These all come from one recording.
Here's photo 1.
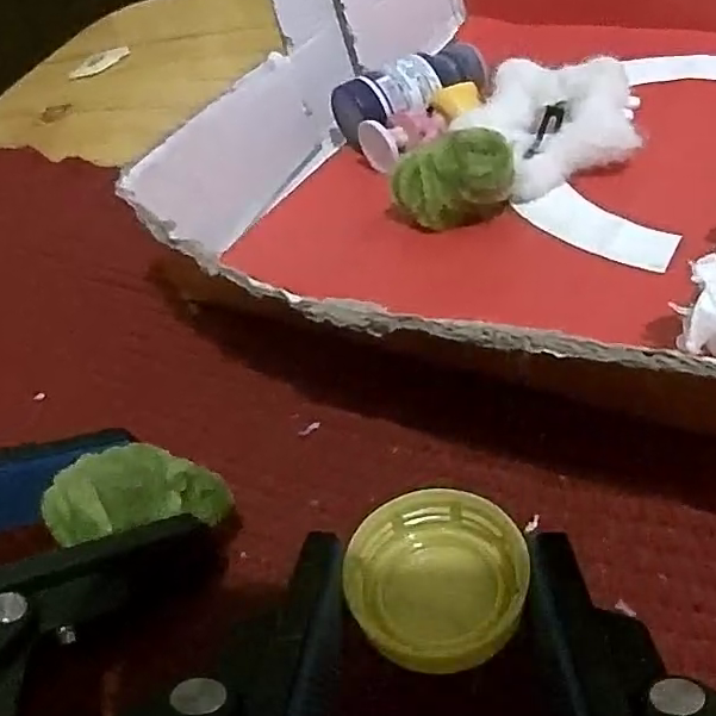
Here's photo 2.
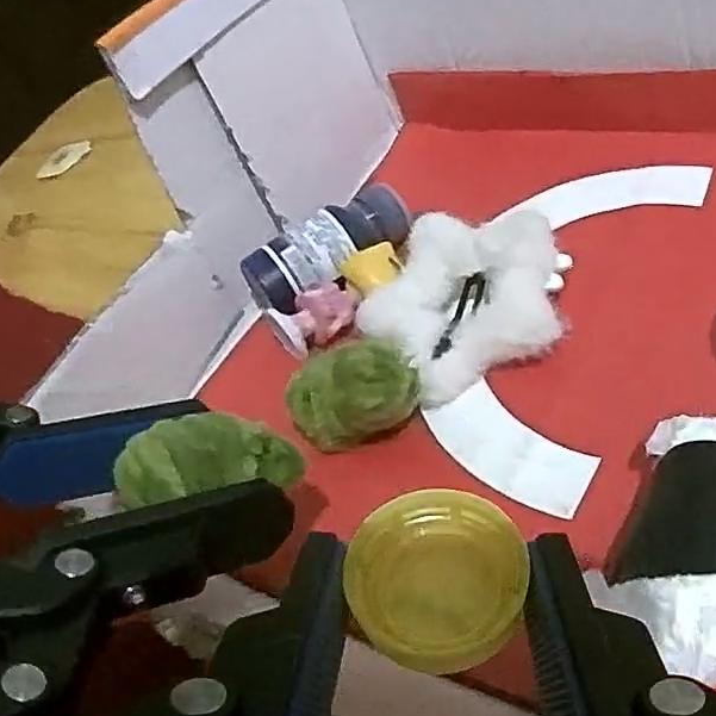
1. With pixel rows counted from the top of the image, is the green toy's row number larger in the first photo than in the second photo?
No
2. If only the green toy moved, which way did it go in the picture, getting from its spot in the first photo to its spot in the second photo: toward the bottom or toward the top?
Toward the bottom
